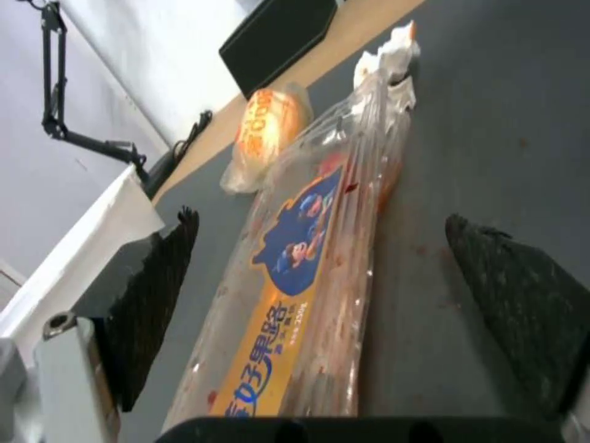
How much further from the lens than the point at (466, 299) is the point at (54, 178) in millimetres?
844
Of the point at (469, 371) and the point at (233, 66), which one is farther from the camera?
point at (233, 66)
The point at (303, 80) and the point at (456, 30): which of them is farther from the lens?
point at (303, 80)
